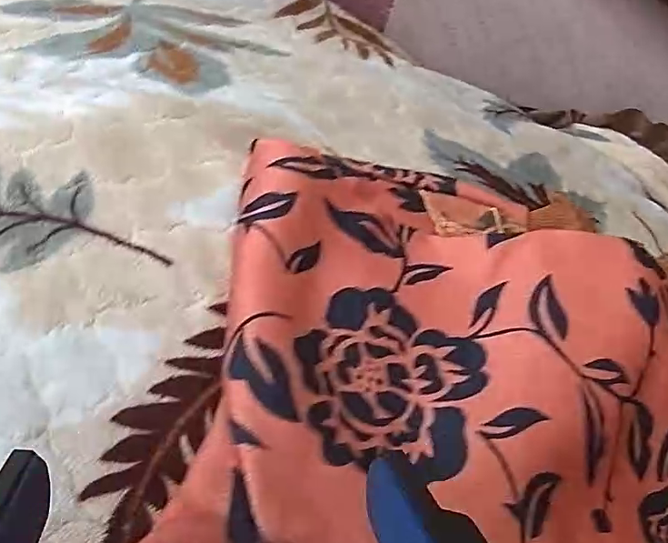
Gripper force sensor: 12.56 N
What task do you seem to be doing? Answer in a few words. Folding or picking up cloth
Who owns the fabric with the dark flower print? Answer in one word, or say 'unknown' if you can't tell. Unknown
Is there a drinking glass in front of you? No, there is no drinking glass in view.
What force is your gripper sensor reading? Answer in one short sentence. My gripper force sensor reads 12.56 N.
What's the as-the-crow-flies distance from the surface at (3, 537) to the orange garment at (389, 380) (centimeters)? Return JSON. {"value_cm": 13.5}
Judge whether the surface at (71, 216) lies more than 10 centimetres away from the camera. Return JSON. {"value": true}
